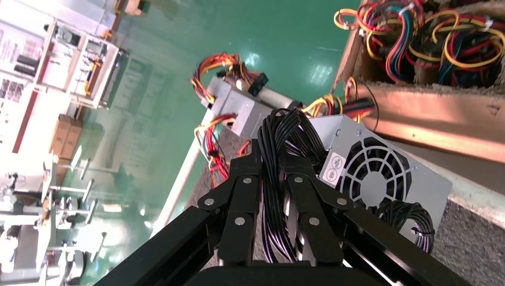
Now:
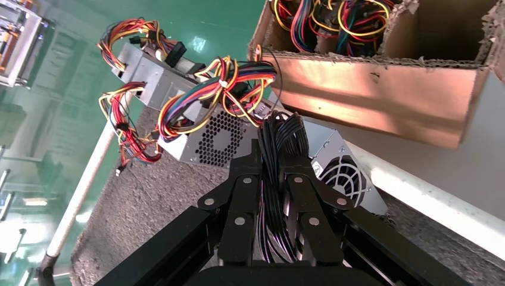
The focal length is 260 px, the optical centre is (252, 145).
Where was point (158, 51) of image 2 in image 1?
[238, 81]
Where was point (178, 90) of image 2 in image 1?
hidden
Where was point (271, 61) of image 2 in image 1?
[365, 92]
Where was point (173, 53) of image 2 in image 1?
[256, 83]
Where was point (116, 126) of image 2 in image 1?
[208, 153]
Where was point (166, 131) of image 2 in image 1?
hidden
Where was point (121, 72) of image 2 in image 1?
[210, 104]
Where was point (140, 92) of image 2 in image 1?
[231, 123]
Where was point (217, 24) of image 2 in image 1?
[273, 41]
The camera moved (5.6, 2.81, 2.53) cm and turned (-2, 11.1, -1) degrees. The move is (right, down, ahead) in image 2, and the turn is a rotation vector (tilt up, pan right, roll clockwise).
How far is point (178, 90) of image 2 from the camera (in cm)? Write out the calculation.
Same point in image 1: hidden, so can't triangulate
Depth ≈ 41.0 cm
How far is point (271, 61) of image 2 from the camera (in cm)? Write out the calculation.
Same point in image 1: (365, 92)
Lens distortion: small
Without the rotation = (365, 92) rotated by (2, -11.1, 1) degrees = (311, 87)
Parallax in x = 311 − 271 = 40 px
Pixels from centre = 311 − 252 = 59 px
Depth = (focal length × move right − pixels from centre × move ahead) ÷ parallax = (260 × 5.6 − 59 × 2.53) ÷ 40 = (1456 − 149.27) ÷ 40 = 1306.73 ÷ 40 = 32.7 cm
